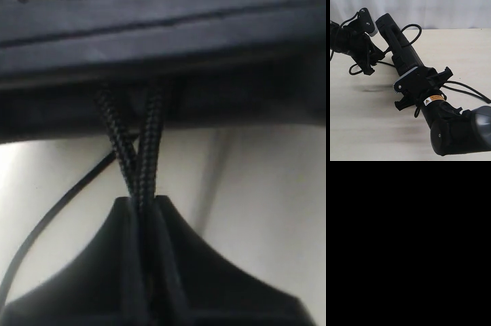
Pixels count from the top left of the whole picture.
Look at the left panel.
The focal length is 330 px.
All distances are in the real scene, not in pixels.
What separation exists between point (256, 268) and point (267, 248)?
0.054ft

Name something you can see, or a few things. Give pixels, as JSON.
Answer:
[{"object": "black cord", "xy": [142, 153]}, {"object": "black case", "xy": [130, 41]}]

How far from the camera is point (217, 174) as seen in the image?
26.8 cm

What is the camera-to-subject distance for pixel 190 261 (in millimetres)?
76

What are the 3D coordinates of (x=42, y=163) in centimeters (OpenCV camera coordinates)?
(-11.0, 0.0, 30.1)

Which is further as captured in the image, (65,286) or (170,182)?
(170,182)

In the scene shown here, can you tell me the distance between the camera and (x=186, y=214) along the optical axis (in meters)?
0.262

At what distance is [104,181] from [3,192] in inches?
3.88

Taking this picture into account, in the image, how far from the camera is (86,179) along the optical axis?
0.284 meters

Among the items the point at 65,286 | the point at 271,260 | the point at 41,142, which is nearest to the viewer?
the point at 65,286

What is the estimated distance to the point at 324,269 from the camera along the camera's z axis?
23.7cm

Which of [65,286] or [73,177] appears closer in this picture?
[65,286]

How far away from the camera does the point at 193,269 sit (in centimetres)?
7.3

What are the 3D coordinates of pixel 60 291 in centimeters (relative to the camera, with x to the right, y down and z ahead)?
(-1.9, 2.4, 6.2)

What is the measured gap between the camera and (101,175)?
0.286m

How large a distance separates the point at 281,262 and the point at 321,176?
70mm

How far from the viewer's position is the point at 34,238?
0.278 metres

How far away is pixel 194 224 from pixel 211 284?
194 mm
